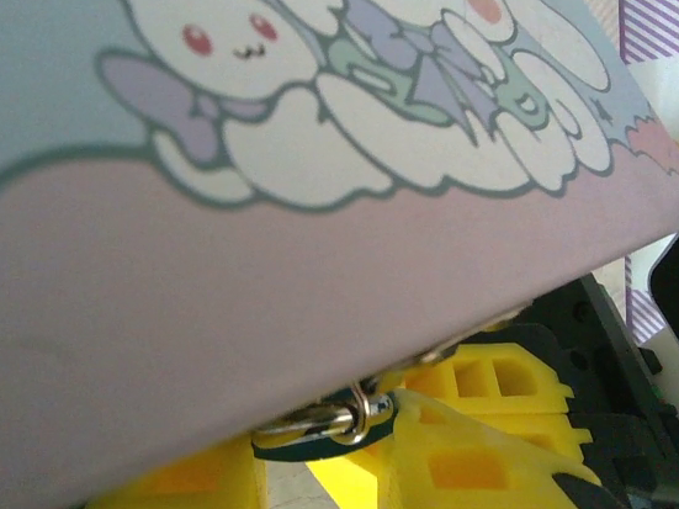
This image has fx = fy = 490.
d(the point at x=424, y=404, the point at x=630, y=348) (millimetres):
93
padlock position in the image:
x=302, y=443
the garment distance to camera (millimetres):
No garment in this image
